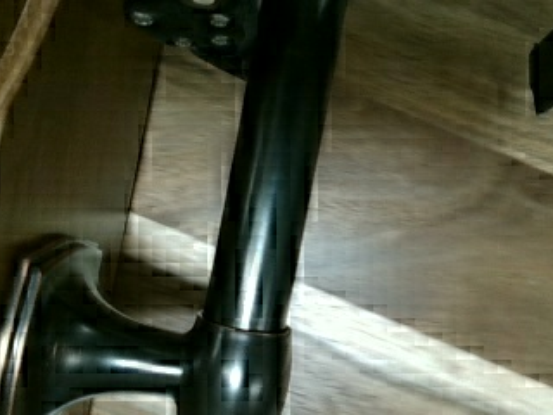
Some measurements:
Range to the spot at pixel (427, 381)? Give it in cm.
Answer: 20.0
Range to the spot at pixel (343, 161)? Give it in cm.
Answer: 19.9
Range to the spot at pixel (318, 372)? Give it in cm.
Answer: 20.0
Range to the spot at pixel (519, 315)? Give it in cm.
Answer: 19.9
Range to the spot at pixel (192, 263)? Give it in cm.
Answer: 19.9
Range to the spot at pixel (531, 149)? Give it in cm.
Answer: 19.9
